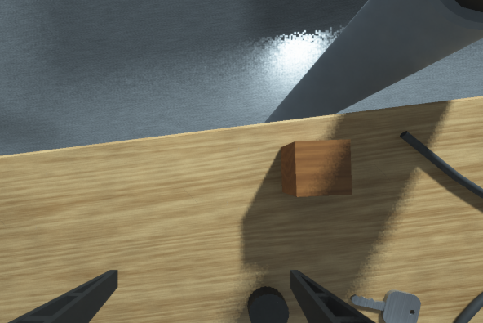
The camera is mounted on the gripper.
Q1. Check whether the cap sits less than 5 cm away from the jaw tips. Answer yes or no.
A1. no

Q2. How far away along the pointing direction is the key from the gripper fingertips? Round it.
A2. Along where the gripper points, the separation between its tips and the key is 6 cm.

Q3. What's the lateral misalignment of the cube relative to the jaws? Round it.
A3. With respect to the gripper tips, the lateral displacement of the cube is 7 cm to the right.

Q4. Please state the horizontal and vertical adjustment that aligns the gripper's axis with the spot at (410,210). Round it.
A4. Getting the TCP in line with the spot at (410,210) takes 16 cm to the right and 3 cm up.

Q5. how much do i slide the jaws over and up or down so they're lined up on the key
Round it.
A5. The planar move that aligns the end effector with the key is 14 cm to the right and 5 cm down.

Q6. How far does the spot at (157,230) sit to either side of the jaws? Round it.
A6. In the left-right direction, the spot at (157,230) is displaced from the claw by 4 cm to the left.

